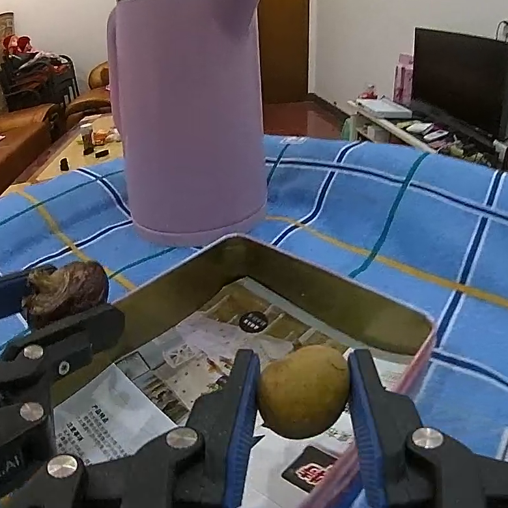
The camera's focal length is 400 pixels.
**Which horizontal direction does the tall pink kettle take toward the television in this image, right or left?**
Right.

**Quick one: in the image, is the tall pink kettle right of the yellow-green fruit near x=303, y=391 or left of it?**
Left.

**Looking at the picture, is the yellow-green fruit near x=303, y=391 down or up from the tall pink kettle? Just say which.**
Down.

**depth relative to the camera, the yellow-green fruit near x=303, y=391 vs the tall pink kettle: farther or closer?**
Closer.

